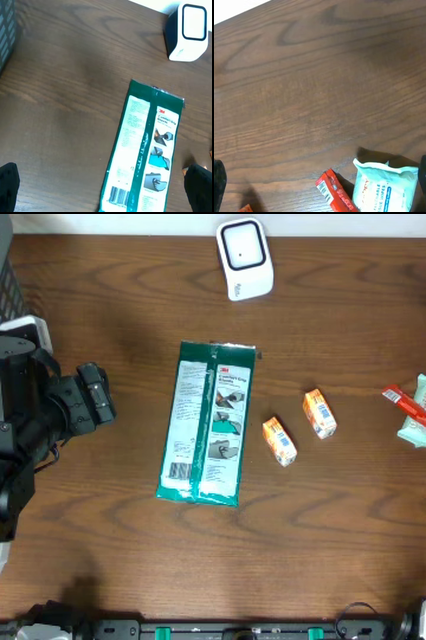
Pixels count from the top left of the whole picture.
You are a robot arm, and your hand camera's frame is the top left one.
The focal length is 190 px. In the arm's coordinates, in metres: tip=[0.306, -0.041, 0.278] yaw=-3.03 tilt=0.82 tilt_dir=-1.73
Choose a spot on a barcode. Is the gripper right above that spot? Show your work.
Barcode: at (117, 195)
Going straight down, the gripper lands at: (58, 171)
Offset right in the image: about 0.113 m
Offset up in the image: about -0.043 m
Image right, in the arm's axes = (cos(yaw), sin(yaw)) = (cos(-3.03), sin(-3.03)) = (-0.994, -0.111)
Image up, in the arm's axes = (-sin(yaw), cos(yaw)) = (0.111, -0.994)
Move = offset right * image right + offset up * image up = 0.113 * (-0.994, -0.111) + (-0.043) * (0.111, -0.994) = (-0.117, 0.030) m
New position = tip + move = (0.306, -0.041) + (-0.117, 0.030) = (0.189, -0.011) m
Distance to move = sqrt((-0.117)^2 + 0.030^2) = 0.121 m
Lined up (within 0.02 m)? 0.121 >= 0.02, so no
